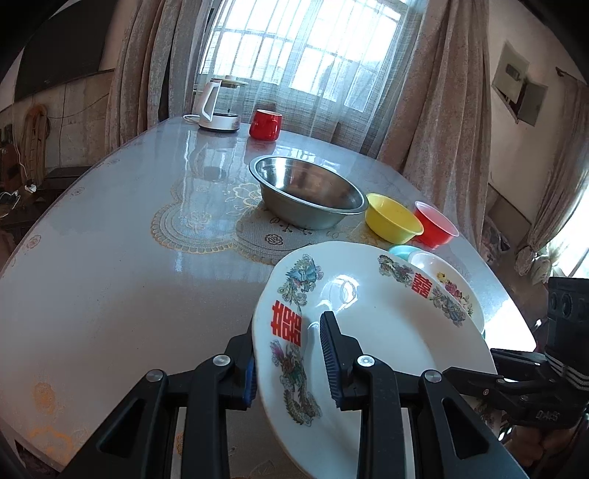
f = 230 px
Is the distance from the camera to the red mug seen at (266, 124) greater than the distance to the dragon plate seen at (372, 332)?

yes

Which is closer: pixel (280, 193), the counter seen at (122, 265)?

the counter seen at (122, 265)

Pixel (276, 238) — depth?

26.5 cm

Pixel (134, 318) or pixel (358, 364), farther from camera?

pixel (134, 318)

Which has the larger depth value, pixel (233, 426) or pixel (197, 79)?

pixel (197, 79)

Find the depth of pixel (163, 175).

30.8 cm

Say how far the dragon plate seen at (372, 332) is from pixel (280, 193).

17.0 cm

